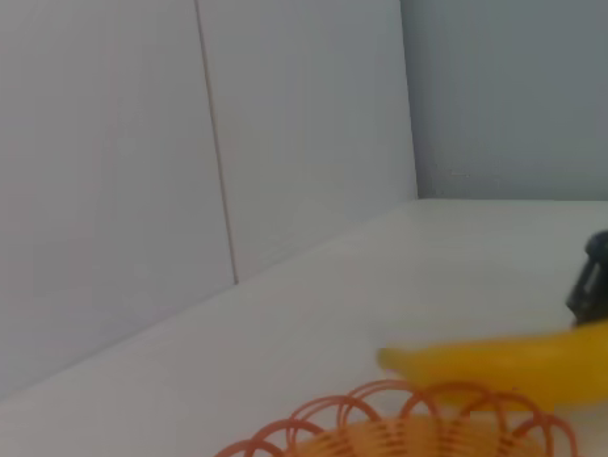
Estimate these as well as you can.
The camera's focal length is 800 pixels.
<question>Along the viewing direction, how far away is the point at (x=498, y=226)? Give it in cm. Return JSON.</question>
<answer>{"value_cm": 84.5}</answer>
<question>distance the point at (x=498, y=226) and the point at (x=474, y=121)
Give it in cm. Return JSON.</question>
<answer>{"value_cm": 18.2}</answer>
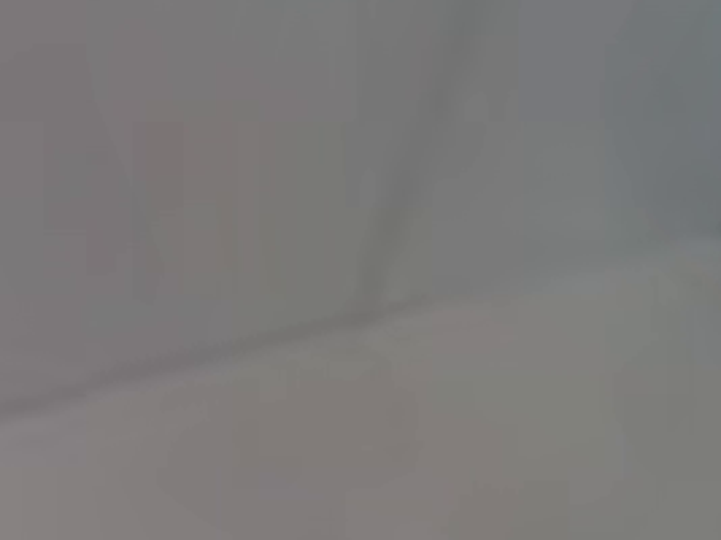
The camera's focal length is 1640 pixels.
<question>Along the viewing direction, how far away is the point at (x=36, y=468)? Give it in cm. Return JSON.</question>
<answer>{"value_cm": 51.1}</answer>
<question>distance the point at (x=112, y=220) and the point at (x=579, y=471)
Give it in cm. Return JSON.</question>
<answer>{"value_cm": 21.0}</answer>
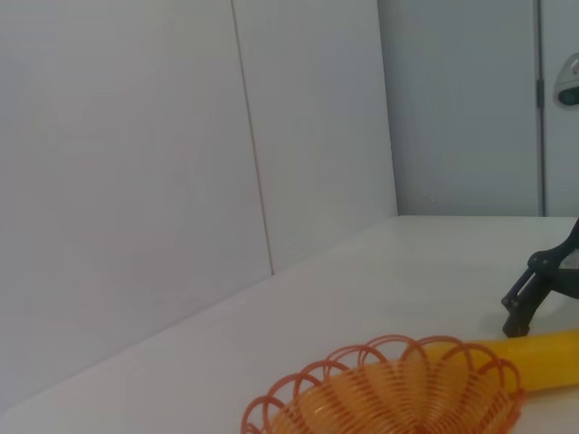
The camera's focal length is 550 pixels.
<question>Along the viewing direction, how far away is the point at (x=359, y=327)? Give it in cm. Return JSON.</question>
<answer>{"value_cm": 53.1}</answer>
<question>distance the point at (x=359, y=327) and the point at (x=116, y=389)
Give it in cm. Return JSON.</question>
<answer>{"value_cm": 22.7}</answer>
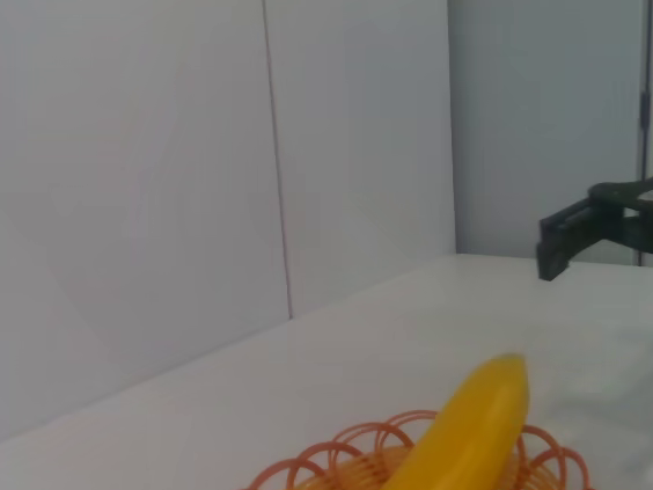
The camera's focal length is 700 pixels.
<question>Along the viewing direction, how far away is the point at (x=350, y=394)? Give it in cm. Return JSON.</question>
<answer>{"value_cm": 53.3}</answer>
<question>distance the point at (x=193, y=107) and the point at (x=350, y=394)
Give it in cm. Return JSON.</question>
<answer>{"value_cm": 27.8}</answer>
